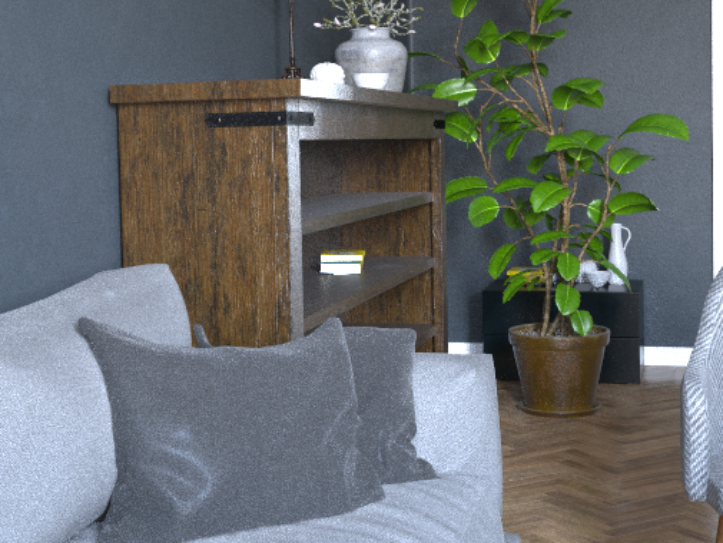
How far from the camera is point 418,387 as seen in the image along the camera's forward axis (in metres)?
2.47

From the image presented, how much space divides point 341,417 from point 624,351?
3.35m

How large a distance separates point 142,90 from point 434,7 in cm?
328

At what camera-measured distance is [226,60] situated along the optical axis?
3.60 meters

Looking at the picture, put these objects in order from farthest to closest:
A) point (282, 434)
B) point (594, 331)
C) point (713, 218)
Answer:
point (713, 218), point (594, 331), point (282, 434)

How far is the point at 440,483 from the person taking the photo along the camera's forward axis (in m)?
2.33

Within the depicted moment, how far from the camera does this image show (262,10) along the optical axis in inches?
154

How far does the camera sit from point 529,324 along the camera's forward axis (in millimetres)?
4980

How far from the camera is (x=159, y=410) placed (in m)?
1.95

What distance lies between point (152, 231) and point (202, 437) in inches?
40.3

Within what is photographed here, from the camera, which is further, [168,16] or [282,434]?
[168,16]

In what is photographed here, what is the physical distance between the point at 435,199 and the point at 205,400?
2601 millimetres

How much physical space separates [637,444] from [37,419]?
2870 millimetres

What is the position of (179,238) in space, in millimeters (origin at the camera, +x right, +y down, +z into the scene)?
(-413, -75, 2868)

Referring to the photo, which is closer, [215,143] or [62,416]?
[62,416]

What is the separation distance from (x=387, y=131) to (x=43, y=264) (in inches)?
54.3

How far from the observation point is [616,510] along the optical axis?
3553mm

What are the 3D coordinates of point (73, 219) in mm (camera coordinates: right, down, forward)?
(-620, -111, 2713)

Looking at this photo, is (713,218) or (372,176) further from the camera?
(713,218)

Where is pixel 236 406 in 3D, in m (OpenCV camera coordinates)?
(-0.20, 0.21, 2.01)

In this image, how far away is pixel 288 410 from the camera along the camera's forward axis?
6.70ft

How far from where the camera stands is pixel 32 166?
2537 millimetres

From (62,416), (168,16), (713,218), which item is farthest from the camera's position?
(713,218)
